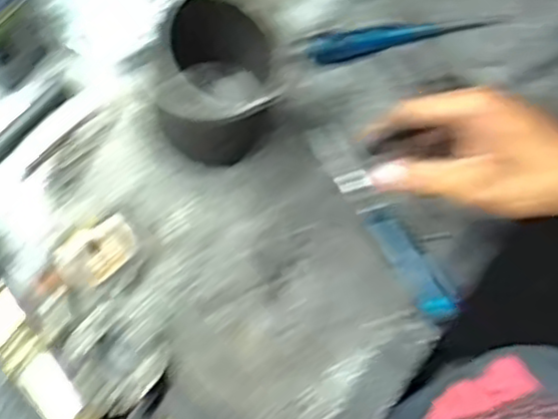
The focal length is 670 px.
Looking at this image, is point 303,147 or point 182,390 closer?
point 182,390

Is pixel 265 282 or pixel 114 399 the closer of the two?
pixel 114 399

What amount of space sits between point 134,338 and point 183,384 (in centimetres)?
6.0

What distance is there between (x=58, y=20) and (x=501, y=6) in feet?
1.434

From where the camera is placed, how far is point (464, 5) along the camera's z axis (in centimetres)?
70.4

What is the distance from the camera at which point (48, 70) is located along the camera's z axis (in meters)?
0.588

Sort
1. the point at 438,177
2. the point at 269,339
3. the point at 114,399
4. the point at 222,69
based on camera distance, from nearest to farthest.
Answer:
the point at 438,177 < the point at 114,399 < the point at 269,339 < the point at 222,69

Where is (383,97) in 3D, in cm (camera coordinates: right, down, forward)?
(9.4, -10.6, 65.9)

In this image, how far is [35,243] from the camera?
1.838 ft

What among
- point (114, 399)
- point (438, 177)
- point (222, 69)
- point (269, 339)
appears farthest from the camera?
point (222, 69)

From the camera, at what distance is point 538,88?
699mm

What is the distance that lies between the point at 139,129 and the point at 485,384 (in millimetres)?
346

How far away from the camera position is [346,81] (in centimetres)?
65.6

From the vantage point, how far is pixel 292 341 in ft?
1.897

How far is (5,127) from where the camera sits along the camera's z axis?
0.575m

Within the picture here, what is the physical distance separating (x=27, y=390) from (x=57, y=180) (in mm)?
180

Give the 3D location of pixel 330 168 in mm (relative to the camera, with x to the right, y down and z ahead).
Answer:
(43, -37, 626)

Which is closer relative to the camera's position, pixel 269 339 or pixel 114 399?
pixel 114 399

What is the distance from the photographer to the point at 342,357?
1.924 feet

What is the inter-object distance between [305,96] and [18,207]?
0.281 m

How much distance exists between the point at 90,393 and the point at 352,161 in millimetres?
300

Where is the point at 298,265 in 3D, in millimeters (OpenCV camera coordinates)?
(13, 47, 604)

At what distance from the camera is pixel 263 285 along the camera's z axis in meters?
0.588
